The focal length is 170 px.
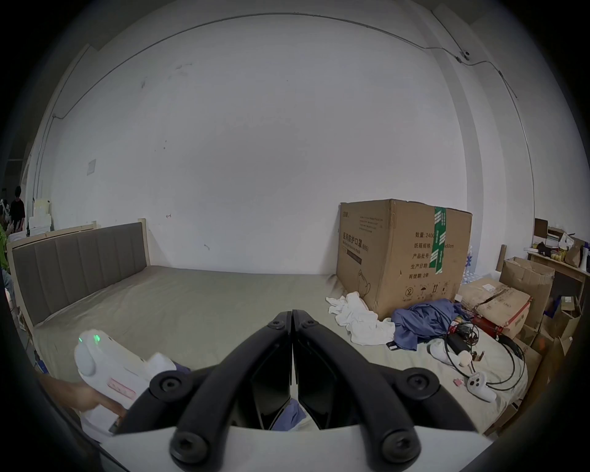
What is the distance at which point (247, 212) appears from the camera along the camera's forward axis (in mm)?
1123

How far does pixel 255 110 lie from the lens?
101.1 cm

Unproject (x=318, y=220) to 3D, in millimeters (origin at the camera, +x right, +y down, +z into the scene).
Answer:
(154, -109, 1152)

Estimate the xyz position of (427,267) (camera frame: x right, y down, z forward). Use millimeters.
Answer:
(537, 125, 572)

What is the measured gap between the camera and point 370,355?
435mm

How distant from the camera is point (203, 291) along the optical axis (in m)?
0.818

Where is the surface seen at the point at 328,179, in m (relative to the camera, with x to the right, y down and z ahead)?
(0.219, -0.377, 1.113)

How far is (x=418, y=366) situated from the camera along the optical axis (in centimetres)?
34.1

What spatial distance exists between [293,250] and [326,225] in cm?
28.0

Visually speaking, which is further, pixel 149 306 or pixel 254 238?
pixel 254 238

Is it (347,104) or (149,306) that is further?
(347,104)

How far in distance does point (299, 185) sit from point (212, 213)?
62.2 cm

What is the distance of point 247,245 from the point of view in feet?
3.790

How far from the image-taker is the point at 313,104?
101.9cm

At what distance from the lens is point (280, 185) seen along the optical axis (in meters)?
1.106

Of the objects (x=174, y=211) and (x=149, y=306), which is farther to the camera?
(x=174, y=211)

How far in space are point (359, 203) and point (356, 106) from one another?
2.780ft

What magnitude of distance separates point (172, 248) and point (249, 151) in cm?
91.5

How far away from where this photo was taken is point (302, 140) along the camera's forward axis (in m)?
1.064

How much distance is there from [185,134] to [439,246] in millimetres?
1698

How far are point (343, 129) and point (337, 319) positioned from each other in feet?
3.850
